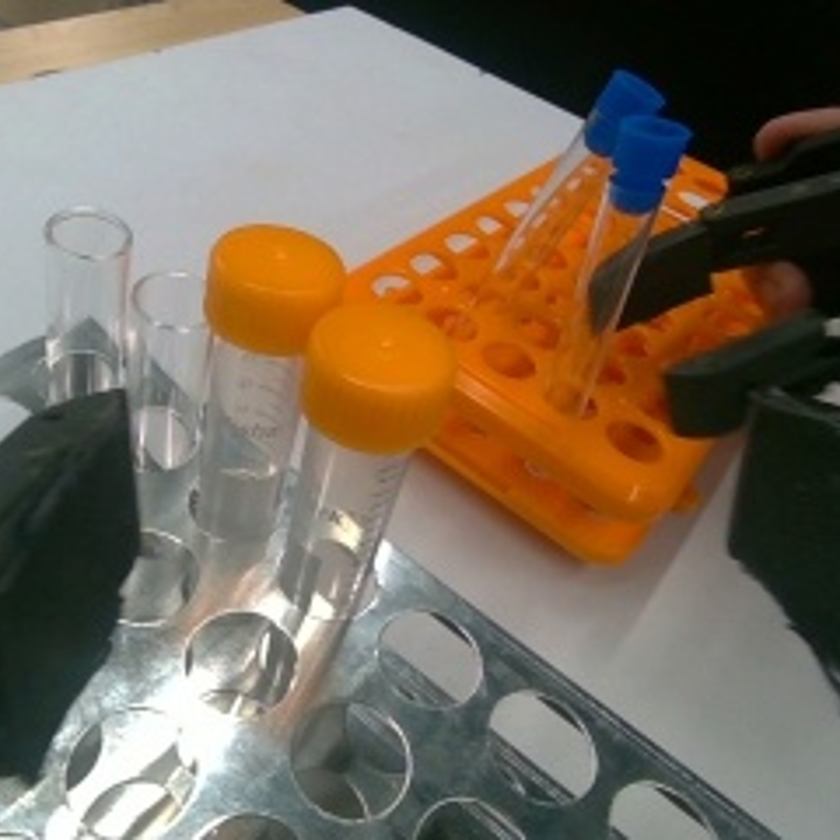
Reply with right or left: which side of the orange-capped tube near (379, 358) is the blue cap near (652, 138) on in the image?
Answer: Right
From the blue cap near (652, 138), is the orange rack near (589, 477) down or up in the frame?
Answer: Down
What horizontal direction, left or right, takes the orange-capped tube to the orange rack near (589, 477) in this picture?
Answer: Right
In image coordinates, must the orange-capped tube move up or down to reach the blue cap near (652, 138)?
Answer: Up
